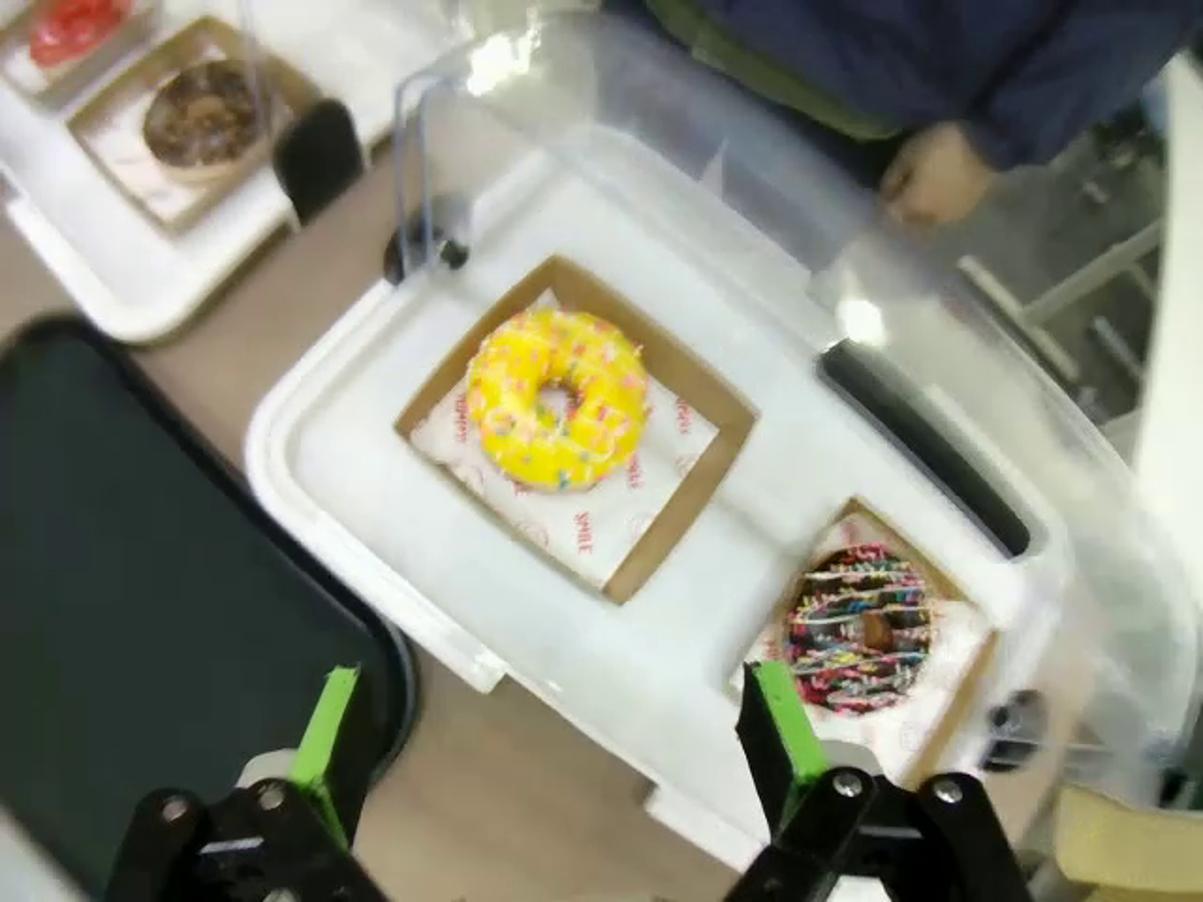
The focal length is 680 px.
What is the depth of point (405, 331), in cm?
35.7
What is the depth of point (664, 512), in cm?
35.7
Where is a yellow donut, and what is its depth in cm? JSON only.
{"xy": [540, 348], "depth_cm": 33.5}
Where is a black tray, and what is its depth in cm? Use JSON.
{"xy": [173, 634], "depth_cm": 30.3}
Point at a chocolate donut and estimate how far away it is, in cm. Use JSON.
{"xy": [858, 621], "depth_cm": 33.4}
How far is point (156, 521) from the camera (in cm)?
31.3
